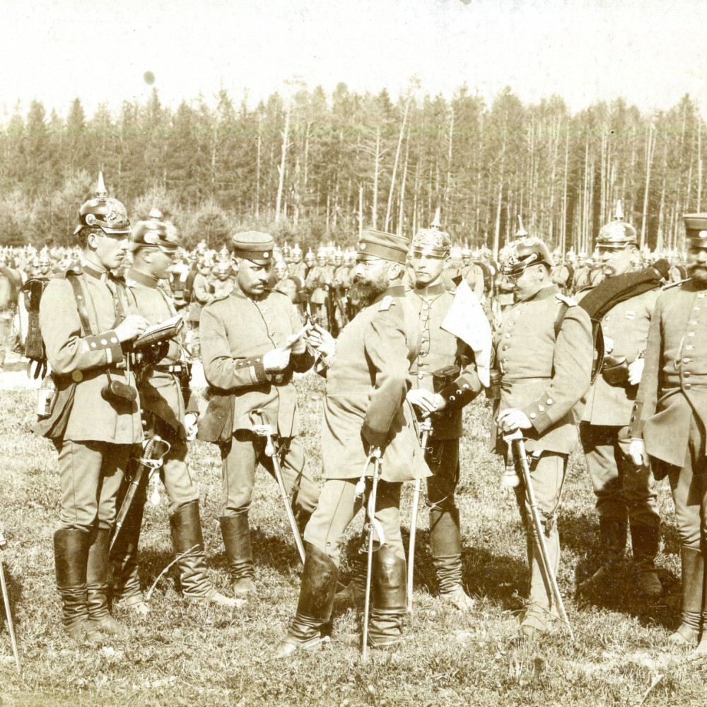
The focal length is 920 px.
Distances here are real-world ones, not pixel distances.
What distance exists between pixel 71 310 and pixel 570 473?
6.32m

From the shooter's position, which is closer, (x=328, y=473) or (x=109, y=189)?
(x=328, y=473)

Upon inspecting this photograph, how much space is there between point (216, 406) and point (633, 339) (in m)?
3.10

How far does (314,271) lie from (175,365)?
22981mm

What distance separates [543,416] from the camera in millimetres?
5684

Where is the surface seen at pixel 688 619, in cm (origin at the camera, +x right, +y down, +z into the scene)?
(206, 163, 563)

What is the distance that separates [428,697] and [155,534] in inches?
142

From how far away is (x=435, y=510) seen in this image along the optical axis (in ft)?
21.9

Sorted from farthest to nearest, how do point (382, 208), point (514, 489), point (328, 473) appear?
point (382, 208) > point (514, 489) > point (328, 473)

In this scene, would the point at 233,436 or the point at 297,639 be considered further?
the point at 233,436

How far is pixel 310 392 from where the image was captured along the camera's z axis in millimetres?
14648

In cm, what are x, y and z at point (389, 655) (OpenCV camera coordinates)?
(20, 172, 523)

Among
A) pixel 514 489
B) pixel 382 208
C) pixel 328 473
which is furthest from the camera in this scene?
pixel 382 208

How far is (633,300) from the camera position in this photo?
6.86m

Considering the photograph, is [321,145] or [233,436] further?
[321,145]

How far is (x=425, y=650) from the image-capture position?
17.7ft

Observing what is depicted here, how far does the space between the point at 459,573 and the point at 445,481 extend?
2.17 ft

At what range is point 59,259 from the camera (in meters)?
38.4

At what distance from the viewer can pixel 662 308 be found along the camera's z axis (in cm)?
579

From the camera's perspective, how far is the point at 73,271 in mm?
5559

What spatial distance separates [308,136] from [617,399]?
6443cm

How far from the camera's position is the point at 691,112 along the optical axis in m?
69.1

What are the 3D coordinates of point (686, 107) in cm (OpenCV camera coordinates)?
(2497, -1849, 6888)
